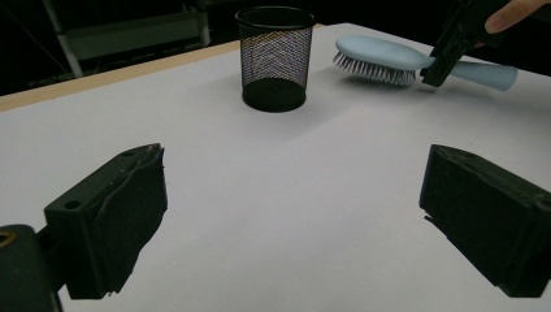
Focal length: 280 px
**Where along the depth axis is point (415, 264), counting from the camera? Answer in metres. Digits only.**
0.194

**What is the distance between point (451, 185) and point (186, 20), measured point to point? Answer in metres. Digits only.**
1.871

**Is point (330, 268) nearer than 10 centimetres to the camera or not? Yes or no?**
No.

